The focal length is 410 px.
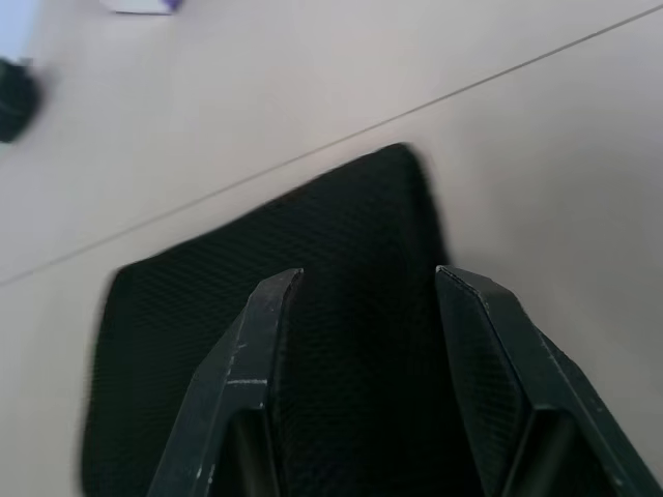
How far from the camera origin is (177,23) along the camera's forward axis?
0.236 metres

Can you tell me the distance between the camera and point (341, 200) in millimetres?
136

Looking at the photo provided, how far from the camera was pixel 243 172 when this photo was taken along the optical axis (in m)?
0.156

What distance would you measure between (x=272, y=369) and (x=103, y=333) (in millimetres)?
131

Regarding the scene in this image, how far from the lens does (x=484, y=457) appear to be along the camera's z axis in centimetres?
7.1

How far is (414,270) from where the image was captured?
0.110 m

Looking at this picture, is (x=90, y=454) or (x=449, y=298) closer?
(x=449, y=298)

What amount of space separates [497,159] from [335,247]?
0.174 feet

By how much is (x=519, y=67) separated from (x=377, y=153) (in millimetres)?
50

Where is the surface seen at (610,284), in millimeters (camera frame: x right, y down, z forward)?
(59, 8, 84)

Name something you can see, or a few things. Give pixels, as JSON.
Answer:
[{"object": "pouch", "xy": [342, 269]}]

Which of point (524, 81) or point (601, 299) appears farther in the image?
point (524, 81)

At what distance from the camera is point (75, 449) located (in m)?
0.146

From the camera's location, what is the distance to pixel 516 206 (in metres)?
0.105

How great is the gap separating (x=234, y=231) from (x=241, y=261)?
0.015 m

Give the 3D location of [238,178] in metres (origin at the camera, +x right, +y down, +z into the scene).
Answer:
(-0.035, -0.027, 0.156)

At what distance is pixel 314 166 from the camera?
140 mm

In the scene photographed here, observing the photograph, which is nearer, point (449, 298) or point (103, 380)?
point (449, 298)
